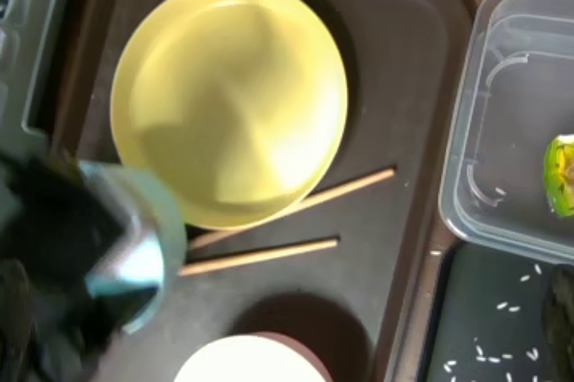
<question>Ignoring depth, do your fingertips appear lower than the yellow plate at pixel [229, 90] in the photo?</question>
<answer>Yes.</answer>
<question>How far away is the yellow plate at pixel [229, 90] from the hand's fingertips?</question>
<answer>31.4 cm.</answer>
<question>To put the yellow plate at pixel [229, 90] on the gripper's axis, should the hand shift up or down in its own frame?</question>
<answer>Down.</answer>
